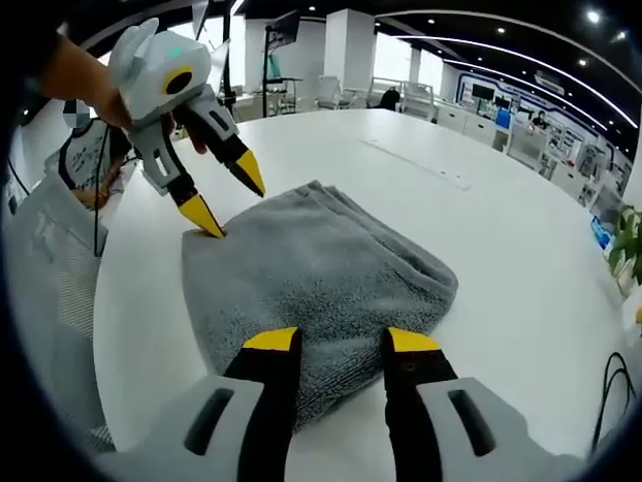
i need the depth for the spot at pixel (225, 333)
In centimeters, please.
about 12.3 centimeters

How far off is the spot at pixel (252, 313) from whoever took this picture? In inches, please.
about 5.2 inches

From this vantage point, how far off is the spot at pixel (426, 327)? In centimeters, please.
about 11.9 centimeters

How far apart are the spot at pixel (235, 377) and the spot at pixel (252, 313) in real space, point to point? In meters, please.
about 0.069 meters

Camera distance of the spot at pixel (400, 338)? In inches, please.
about 3.8 inches

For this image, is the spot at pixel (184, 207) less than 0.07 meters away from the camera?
no

